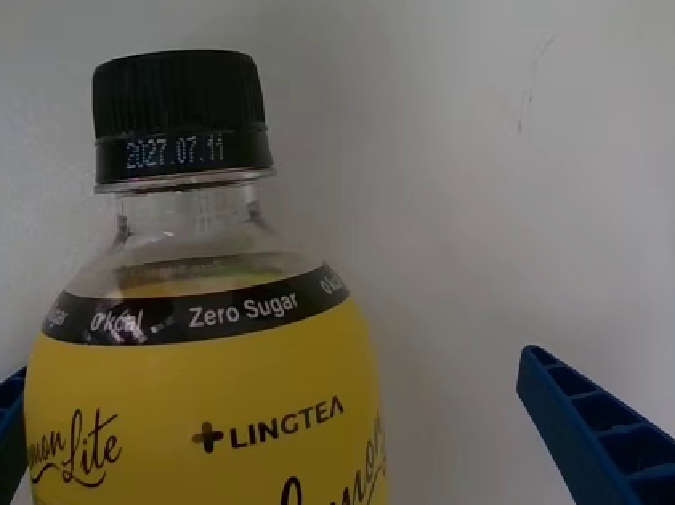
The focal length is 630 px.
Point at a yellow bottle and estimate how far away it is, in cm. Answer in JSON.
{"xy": [210, 476], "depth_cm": 8.6}
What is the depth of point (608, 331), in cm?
17.2
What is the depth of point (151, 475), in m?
0.086
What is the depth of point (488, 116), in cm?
16.3
